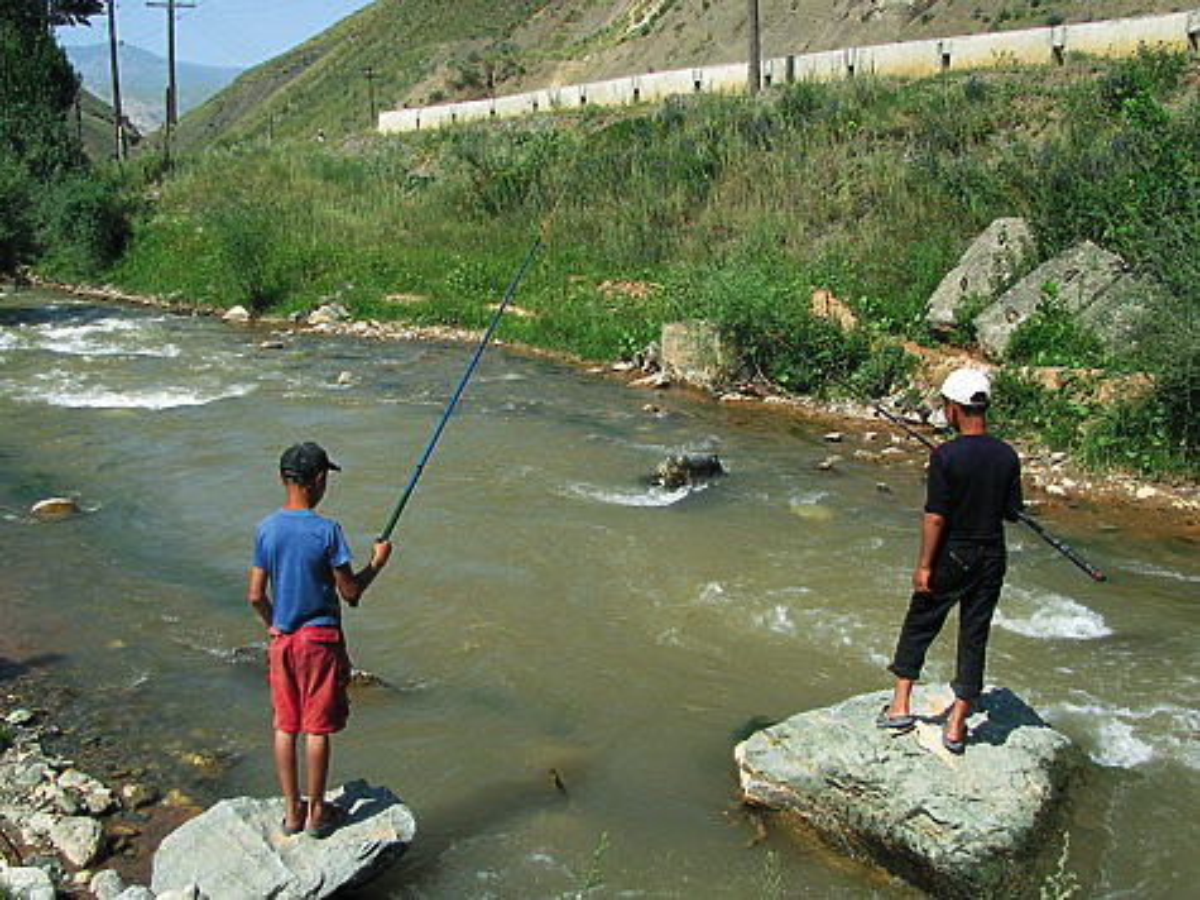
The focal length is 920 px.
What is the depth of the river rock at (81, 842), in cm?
360.9
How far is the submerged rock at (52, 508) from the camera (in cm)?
766.0
